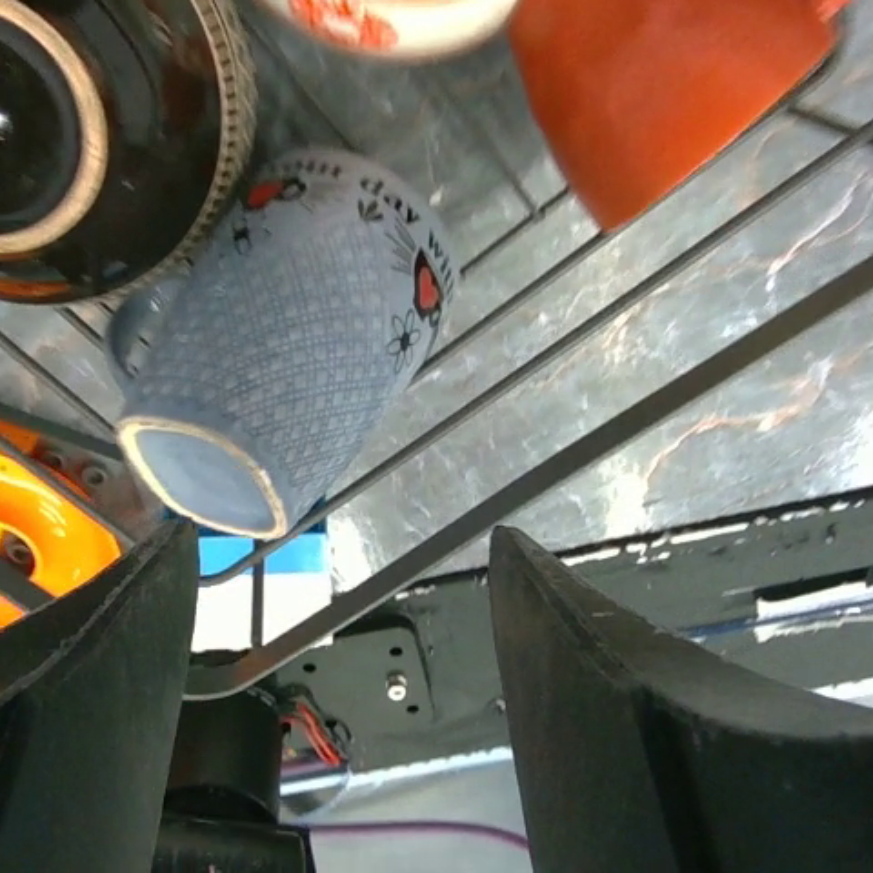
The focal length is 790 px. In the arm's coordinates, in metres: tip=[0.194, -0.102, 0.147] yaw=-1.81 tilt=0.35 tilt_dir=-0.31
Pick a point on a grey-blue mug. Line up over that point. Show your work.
Grey-blue mug: pixel (270, 353)
Going straight down, the gripper lands at: (340, 429)
Gap right in the picture: about -0.016 m
Gap up in the picture: about 0.019 m
Picture right, in the arm's axes = (cos(yaw), sin(yaw)) = (cos(-1.81), sin(-1.81)) = (-0.237, -0.972)
Picture up, in the arm's axes = (-sin(yaw), cos(yaw)) = (0.972, -0.237)
Move = gap right * picture right + gap up * picture up = -0.016 * (-0.237, -0.972) + 0.019 * (0.972, -0.237) = (0.022, 0.011) m
New position = tip + move = (0.194, -0.102) + (0.022, 0.011) = (0.216, -0.091) m
Length of the move = sqrt(0.022^2 + 0.011^2) = 0.025 m
Already lined up (within 0.02 m)? 0.025 >= 0.02, so no
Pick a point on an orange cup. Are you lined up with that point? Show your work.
Orange cup: pixel (655, 77)
Going straight down, the gripper lands at: (340, 429)
Gap right in the picture: about 0.068 m
Gap up in the picture: about 0.073 m
Picture right, in the arm's axes = (cos(yaw), sin(yaw)) = (cos(-1.81), sin(-1.81)) = (-0.237, -0.972)
Picture up, in the arm's axes = (-sin(yaw), cos(yaw)) = (0.972, -0.237)
Move = gap right * picture right + gap up * picture up = 0.068 * (-0.237, -0.972) + 0.073 * (0.972, -0.237) = (0.055, -0.083) m
New position = tip + move = (0.194, -0.102) + (0.055, -0.083) = (0.249, -0.185) m
Length of the move = sqrt(0.055^2 + (-0.083)^2) = 0.100 m
Lined up (within 0.02 m)? 0.100 >= 0.02, so no
